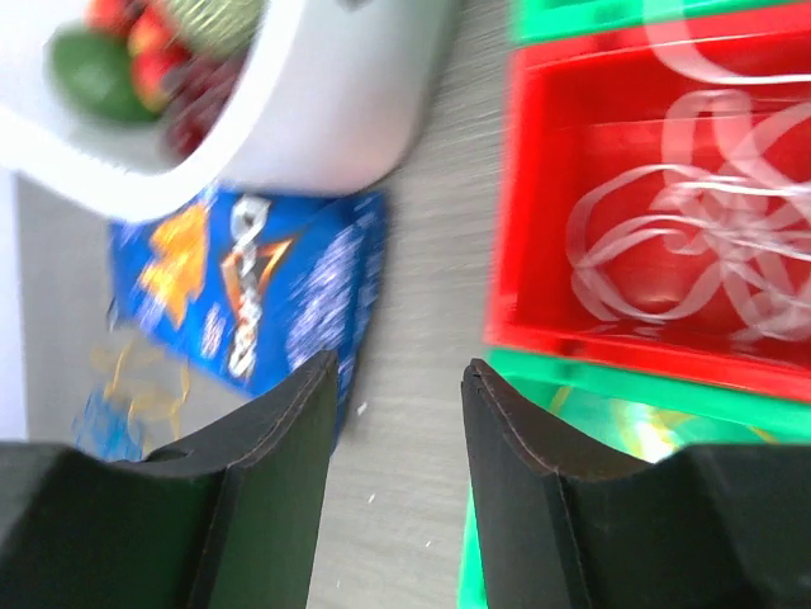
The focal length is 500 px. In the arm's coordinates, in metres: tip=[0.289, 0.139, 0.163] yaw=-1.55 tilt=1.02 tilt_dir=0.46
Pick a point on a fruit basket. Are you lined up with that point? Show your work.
Fruit basket: pixel (325, 107)
Where the gripper would land if it went straight down: (491, 349)
Offset right in the image ≈ -0.074 m
Offset up in the image ≈ 0.108 m
Image right, in the arm's axes = (cos(yaw), sin(yaw)) = (cos(-1.55), sin(-1.55)) = (0.021, -1.000)
Image up, in the arm's axes = (-sin(yaw), cos(yaw)) = (1.000, 0.021)
Move = offset right · image right + offset up · image up = -0.074 · (0.021, -1.000) + 0.108 · (1.000, 0.021) = (0.106, 0.076) m
Goal = tip + move = (0.289, 0.139) + (0.106, 0.076) = (0.395, 0.215) m
Length of the move = √(0.106² + 0.076²) = 0.130 m
Lined up (within 0.02 m)? 0.130 ≥ 0.02, so no
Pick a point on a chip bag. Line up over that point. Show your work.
Chip bag: pixel (249, 284)
Where the gripper would land if it went straight down: (491, 349)
Offset right in the image ≈ -0.209 m
Offset up in the image ≈ 0.032 m
Image right, in the arm's axes = (cos(yaw), sin(yaw)) = (cos(-1.55), sin(-1.55)) = (0.021, -1.000)
Image up, in the arm's axes = (-sin(yaw), cos(yaw)) = (1.000, 0.021)
Move = offset right · image right + offset up · image up = -0.209 · (0.021, -1.000) + 0.032 · (1.000, 0.021) = (0.028, 0.210) m
Goal = tip + move = (0.289, 0.139) + (0.028, 0.210) = (0.317, 0.349) m
Length of the move = √(0.028² + 0.210²) = 0.212 m
Already lined up (within 0.02 m)? 0.212 ≥ 0.02, so no
